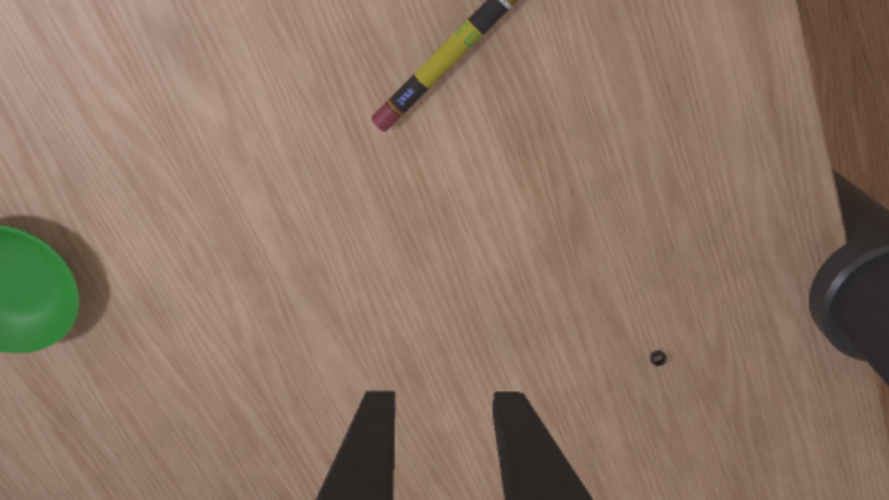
Operator question: how far should I jog the arm left/right and up/down to center on the marker at <461, 40>?
right: 24 millimeters, up: 22 millimeters
How far is the marker at <461, 40> in front of your fingers, counting only the gripper's forward direction?
around 294 millimeters
How far do I shift left or right to line up with the bowl at <2, 289>?
left: 272 millimeters
